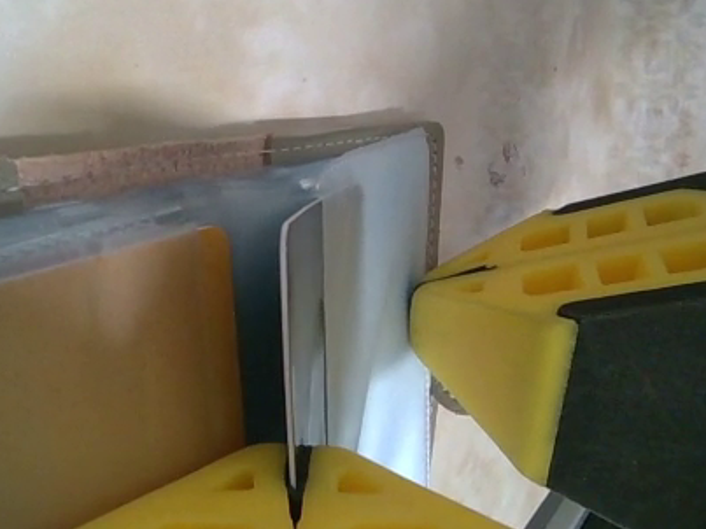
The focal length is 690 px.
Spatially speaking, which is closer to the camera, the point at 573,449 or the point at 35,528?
the point at 35,528

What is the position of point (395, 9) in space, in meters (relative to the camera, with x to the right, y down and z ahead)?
(0.008, -0.050, 0.134)

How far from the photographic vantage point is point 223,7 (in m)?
0.097

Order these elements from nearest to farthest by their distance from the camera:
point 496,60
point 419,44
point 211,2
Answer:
point 211,2
point 419,44
point 496,60

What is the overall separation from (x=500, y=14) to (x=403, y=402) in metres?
0.099

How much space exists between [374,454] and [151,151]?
0.080 metres

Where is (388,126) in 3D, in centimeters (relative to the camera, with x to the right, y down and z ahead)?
(0.7, -2.8, 13.9)

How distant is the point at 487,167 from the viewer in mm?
184

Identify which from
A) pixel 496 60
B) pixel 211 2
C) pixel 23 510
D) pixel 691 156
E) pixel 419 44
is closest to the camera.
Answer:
pixel 23 510

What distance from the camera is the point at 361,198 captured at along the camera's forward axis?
0.127 metres

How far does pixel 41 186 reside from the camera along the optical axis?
3.05 inches

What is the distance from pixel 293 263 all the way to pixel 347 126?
0.038 metres

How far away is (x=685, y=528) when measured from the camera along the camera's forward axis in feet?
0.412

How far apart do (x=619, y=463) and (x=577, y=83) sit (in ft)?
0.476

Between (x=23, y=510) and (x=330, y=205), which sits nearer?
(x=23, y=510)

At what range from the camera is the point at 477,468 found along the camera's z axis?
8.41 inches

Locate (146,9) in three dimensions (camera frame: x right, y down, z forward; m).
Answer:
(-0.027, -0.033, 0.086)

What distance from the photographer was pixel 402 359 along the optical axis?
0.149 meters

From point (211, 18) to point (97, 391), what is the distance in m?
0.053

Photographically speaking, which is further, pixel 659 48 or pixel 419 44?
pixel 659 48

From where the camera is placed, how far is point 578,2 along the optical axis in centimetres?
22.2

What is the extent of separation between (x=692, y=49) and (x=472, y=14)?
0.904 feet

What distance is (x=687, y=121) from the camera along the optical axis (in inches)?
15.71
